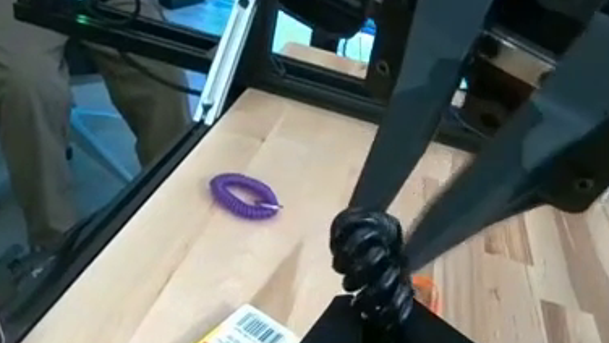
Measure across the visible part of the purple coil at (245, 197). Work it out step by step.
Physical size: about 6.1 cm
Opposite edges: (211, 180), (276, 212)
Apparent size = sqrt((276 - 211)^2 + (212 - 180)^2) = 72 px
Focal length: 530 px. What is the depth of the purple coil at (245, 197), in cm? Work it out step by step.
Depth = focal length * physical size / apparent size = 530 * 6.1 / 72 = 44.9 cm
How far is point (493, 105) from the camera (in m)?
0.170
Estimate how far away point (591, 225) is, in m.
0.523
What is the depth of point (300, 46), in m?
0.711
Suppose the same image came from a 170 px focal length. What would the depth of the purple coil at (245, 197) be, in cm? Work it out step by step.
Depth = focal length * physical size / apparent size = 170 * 6.1 / 72 = 14.4 cm
